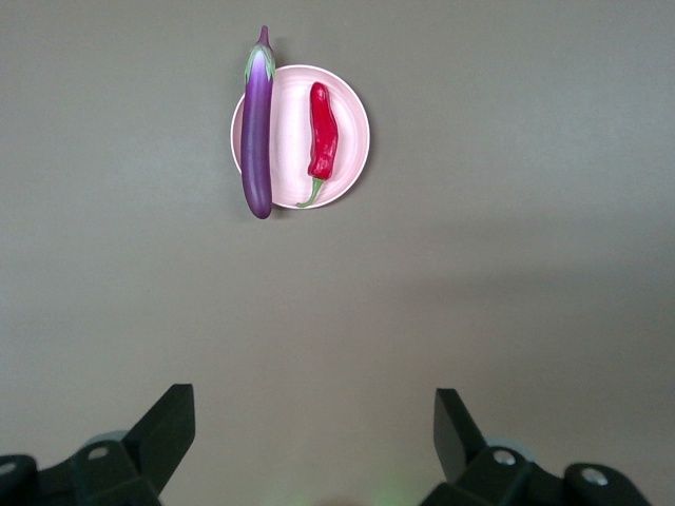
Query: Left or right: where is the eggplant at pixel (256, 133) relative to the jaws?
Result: left
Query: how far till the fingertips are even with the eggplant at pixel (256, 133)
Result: 15.5 inches
